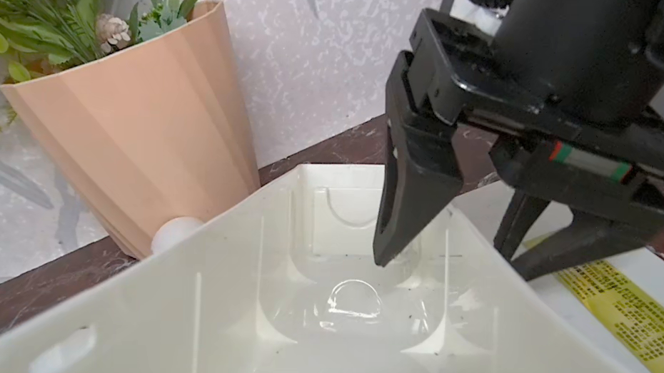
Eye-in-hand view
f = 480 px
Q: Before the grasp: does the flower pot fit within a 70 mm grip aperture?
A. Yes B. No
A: B
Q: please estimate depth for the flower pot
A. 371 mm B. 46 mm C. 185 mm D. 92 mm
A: A
